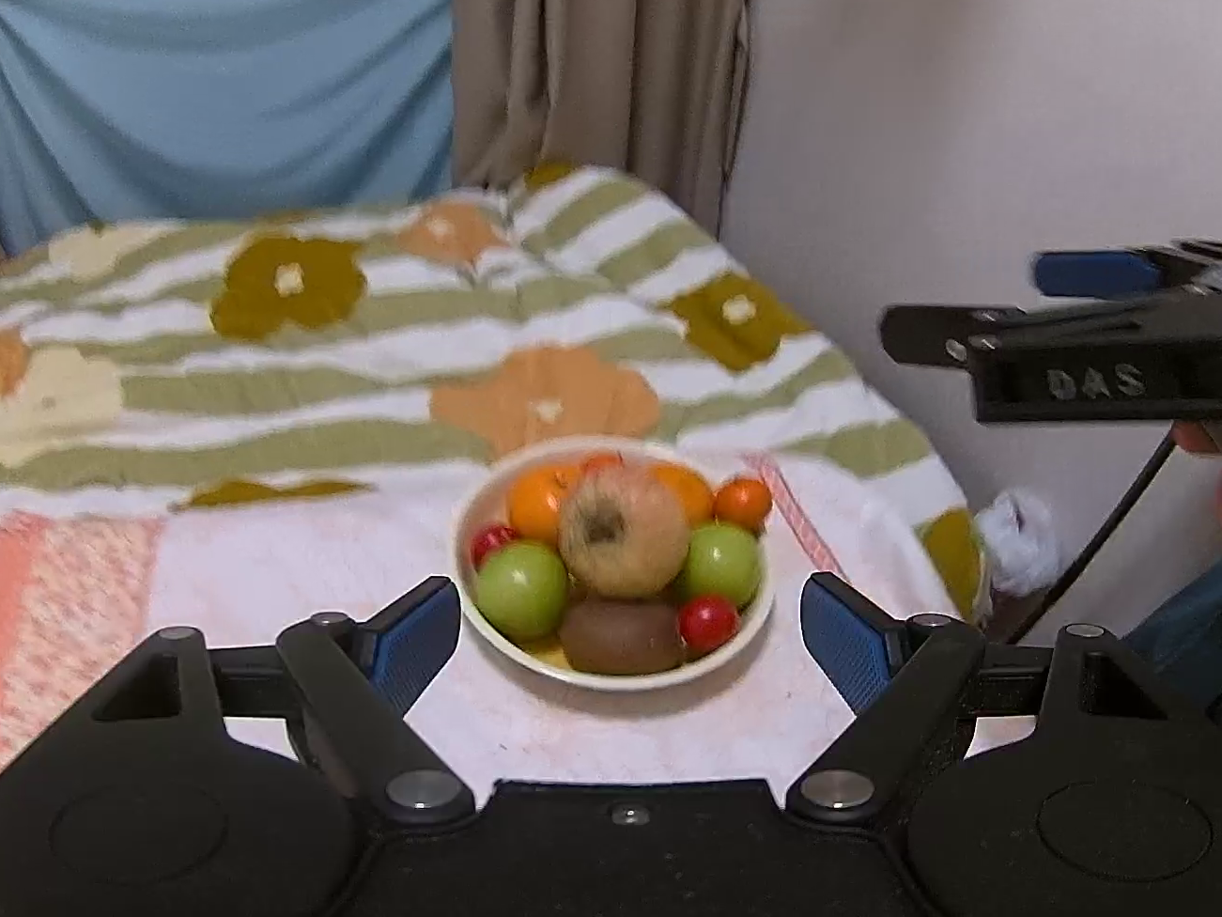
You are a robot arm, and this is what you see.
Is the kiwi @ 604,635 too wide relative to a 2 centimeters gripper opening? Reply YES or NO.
YES
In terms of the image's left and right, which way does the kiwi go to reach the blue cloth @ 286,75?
Left
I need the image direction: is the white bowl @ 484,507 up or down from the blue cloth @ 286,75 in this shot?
Down
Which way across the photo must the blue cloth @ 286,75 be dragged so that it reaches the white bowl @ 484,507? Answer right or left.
Right
